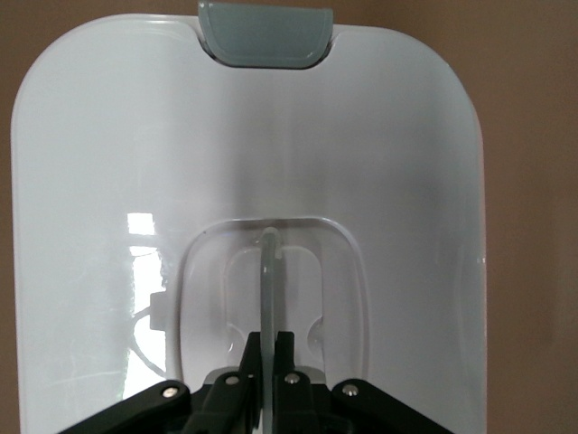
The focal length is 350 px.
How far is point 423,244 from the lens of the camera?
24.0cm

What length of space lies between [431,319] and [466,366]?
4.5 cm

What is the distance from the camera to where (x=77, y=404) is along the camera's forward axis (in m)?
0.210

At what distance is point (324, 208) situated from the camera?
0.231m

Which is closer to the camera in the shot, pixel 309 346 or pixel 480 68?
pixel 309 346

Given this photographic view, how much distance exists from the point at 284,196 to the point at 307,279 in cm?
5.7

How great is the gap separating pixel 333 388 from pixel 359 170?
0.151 m

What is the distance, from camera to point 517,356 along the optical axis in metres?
0.368

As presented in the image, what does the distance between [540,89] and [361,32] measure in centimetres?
24.8

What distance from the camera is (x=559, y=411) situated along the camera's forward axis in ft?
1.258

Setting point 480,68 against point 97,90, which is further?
point 480,68

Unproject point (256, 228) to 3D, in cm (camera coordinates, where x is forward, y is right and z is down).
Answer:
(22.5, -2.2, 0.5)

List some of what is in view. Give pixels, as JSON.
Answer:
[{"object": "clear handle", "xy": [268, 272]}]

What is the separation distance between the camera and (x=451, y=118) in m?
0.238

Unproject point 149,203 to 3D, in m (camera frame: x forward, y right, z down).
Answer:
(0.217, -0.089, -0.011)

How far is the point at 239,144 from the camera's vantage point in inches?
8.74

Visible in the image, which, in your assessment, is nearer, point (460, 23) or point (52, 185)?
point (52, 185)

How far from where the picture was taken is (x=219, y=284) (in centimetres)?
22.1
